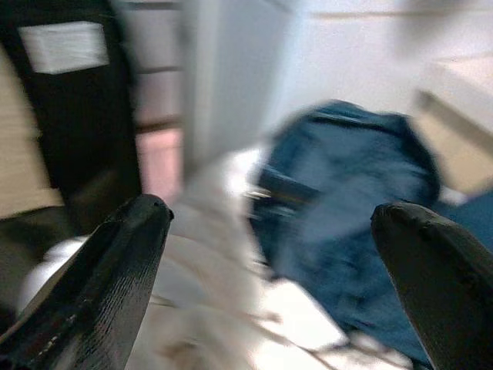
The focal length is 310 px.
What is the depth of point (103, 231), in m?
0.072
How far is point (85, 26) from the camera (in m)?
0.338
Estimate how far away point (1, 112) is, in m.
0.342
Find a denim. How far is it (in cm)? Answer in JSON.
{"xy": [347, 159], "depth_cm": 29.1}
